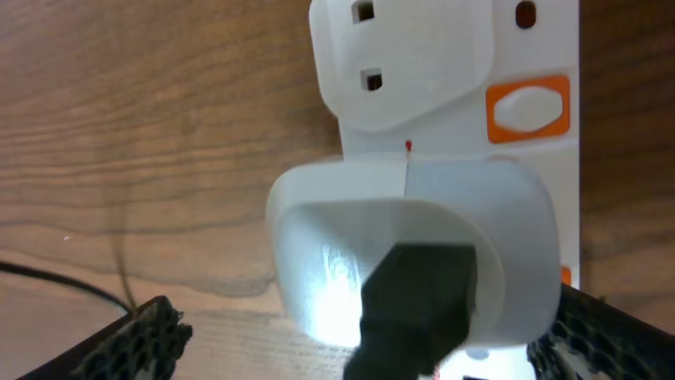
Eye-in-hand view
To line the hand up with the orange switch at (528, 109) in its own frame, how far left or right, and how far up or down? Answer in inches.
Move the gripper 2.0 in right and 2.1 in up.

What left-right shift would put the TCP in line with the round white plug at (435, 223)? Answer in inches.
Best guess: 0.8 in right.

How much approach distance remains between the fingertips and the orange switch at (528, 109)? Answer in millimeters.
About 16 mm along the axis.

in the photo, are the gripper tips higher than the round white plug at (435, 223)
No.

